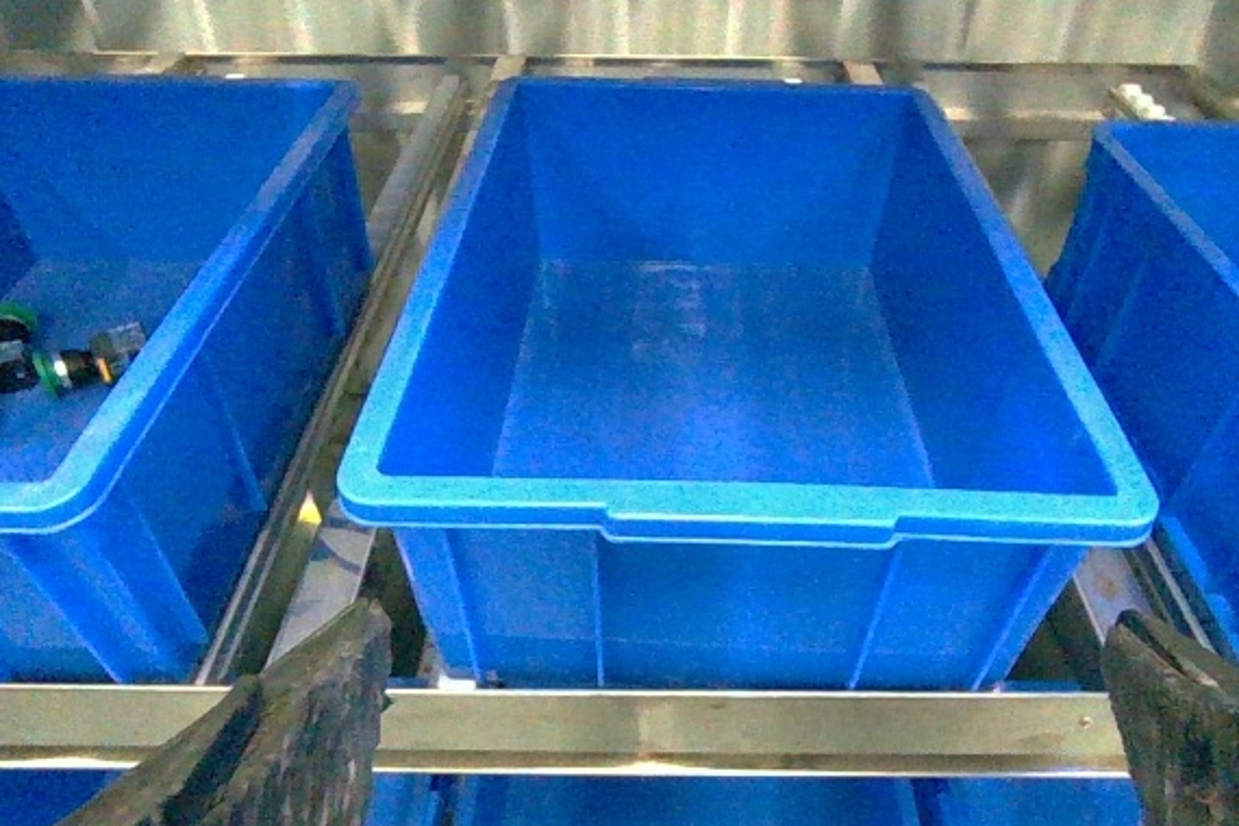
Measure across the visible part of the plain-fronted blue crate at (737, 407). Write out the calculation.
Real size ~ 35.8 cm
Edge pixels: (378, 378), (1093, 390)
Apparent size = sqrt((1093 - 378)**2 + (390 - 378)**2) = 715 px
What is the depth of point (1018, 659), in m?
0.51
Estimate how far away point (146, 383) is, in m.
0.42
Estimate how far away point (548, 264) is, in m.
0.84
